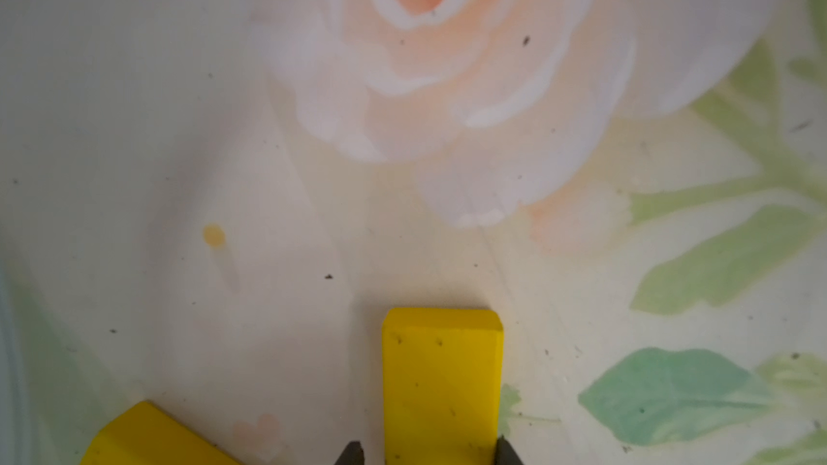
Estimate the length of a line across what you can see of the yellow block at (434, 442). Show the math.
Physical size: about 2.9 cm
Edges: (385, 442), (495, 442)
Size in the image = 495 - 385 = 110 px
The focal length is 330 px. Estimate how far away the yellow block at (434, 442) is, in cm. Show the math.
Depth = focal length * physical size / size in the image = 330 * 2.9 / 110 = 8.7 cm
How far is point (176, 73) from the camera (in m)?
0.084
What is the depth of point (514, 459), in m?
0.084
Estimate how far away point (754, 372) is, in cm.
9.5
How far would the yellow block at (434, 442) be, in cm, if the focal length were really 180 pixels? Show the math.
Depth = focal length * physical size / size in the image = 180 * 2.9 / 110 = 4.7 cm
